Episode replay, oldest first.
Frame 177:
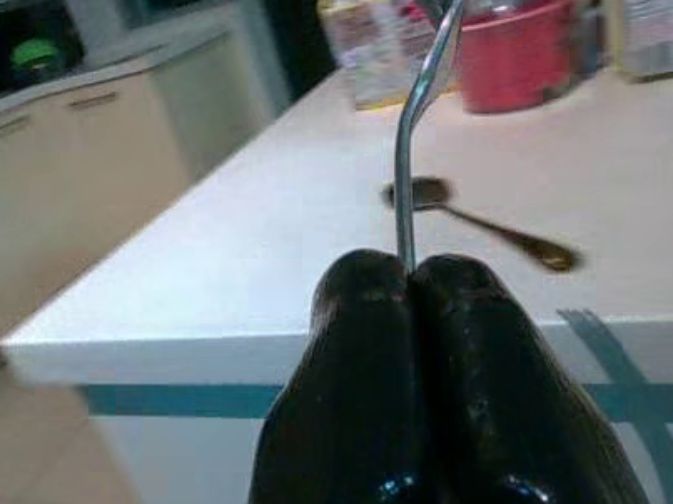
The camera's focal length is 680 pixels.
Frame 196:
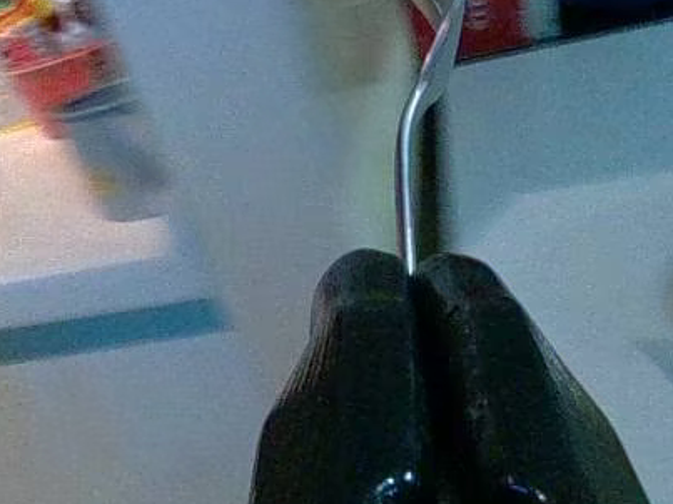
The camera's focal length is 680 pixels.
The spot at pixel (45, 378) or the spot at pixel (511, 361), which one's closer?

I'd say the spot at pixel (511, 361).

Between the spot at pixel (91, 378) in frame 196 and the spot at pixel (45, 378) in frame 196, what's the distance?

That's roughly 3.3 cm.

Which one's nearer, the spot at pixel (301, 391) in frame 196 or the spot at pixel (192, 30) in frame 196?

The spot at pixel (301, 391) in frame 196 is closer.

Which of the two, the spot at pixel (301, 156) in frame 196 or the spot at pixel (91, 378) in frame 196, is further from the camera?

The spot at pixel (91, 378) in frame 196, by depth.

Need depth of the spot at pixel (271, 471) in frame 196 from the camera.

6.3 cm, roughly.

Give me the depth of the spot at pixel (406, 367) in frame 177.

It's about 6.8 cm away.

